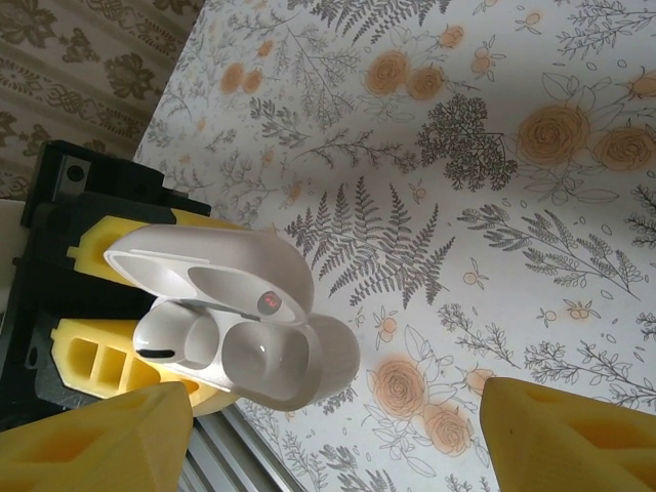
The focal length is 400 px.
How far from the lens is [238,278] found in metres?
0.087

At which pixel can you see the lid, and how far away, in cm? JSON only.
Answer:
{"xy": [206, 261], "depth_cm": 8.0}

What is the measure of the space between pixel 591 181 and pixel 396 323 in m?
0.153

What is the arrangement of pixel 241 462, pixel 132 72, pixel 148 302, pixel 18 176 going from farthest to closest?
pixel 132 72, pixel 18 176, pixel 241 462, pixel 148 302

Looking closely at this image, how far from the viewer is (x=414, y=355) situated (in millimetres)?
276

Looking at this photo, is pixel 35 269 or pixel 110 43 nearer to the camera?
pixel 35 269

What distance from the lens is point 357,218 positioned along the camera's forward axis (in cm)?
32.7

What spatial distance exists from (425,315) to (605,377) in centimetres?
10.7

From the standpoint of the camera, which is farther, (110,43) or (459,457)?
(110,43)

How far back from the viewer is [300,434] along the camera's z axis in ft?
1.042

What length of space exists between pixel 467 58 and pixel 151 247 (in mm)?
288

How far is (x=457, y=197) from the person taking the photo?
281 millimetres

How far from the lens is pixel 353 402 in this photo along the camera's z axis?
0.297m

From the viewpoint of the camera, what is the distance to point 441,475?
0.250 meters

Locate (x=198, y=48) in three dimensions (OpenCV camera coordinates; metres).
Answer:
(-0.177, -0.263, 0.531)

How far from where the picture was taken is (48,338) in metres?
0.126

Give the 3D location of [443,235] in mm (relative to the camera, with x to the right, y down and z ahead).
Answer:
(79, -7, 282)

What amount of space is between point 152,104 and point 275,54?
0.305m

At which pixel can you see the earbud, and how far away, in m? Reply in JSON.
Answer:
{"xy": [169, 343], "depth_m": 0.099}
